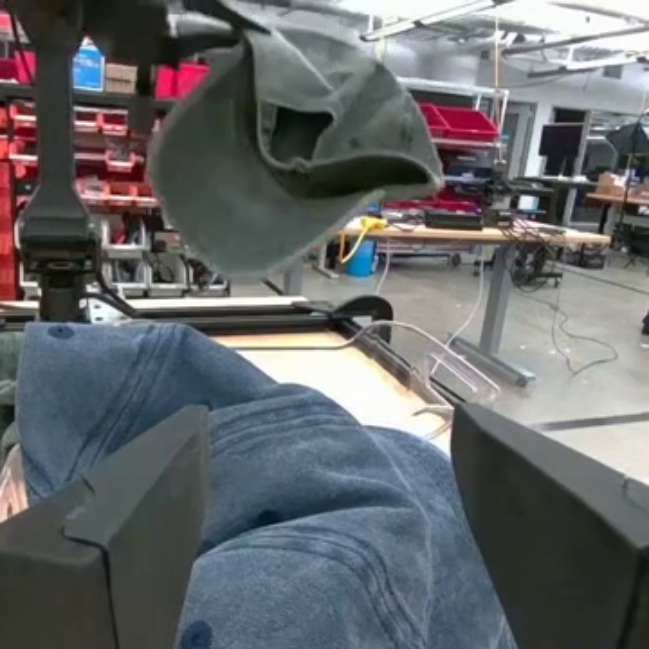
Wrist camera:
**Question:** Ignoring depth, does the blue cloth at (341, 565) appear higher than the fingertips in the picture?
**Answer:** No

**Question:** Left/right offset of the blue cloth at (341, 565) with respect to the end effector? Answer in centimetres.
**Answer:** Right: 1.3 centimeters

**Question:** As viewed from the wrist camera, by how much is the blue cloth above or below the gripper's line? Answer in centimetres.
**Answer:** Down: 9.0 centimeters

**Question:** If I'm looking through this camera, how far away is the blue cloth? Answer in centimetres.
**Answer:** 19.9 centimeters

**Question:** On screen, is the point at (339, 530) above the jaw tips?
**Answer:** No

